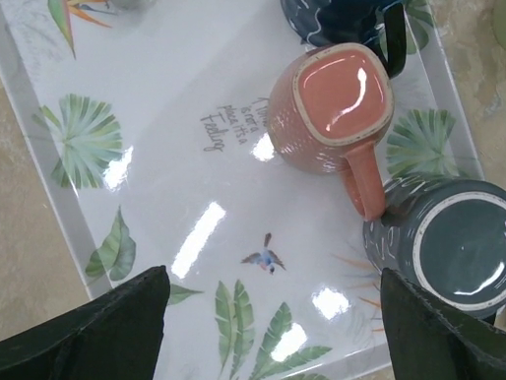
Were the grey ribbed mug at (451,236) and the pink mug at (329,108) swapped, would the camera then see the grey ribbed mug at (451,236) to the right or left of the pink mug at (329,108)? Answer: Left.
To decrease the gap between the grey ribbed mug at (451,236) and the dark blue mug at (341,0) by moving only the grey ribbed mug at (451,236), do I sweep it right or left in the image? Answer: Left.
